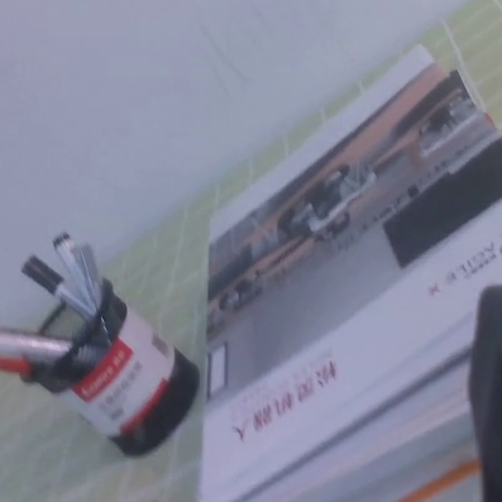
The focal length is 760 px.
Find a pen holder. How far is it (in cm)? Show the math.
Position in the image: (128, 381)
Edges: (50, 315), (171, 432)
Size in the image = sqrt((171 - 50)^2 + (432 - 315)^2) = 168 px
True size: about 12.9 cm
Depth = focal length * true size / size in the image = 760 * 12.9 / 168 = 58.4 cm
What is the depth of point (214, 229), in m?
0.588
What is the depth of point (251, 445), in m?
0.366
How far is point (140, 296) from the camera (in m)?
0.771
